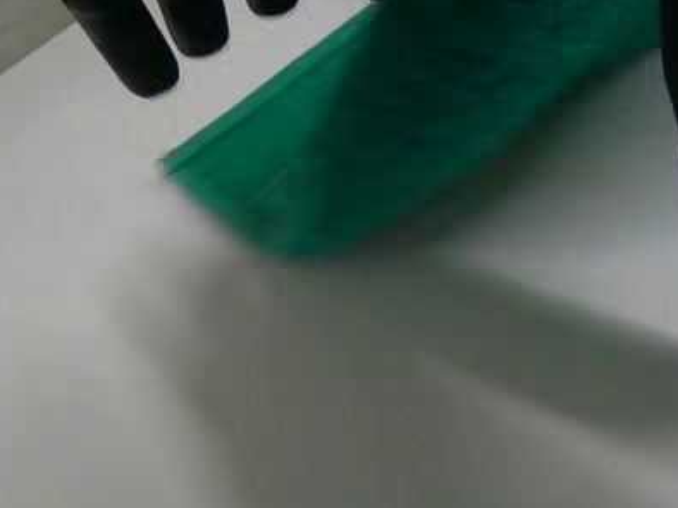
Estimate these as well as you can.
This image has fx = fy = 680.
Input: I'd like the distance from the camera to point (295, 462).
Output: 16.1 centimeters.
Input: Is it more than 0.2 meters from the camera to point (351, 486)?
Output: No.
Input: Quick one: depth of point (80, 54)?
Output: 45.9 centimeters.
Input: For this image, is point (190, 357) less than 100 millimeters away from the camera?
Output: No.
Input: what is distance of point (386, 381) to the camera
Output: 16.9 centimeters.
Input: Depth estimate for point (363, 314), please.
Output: 18.6 centimeters.
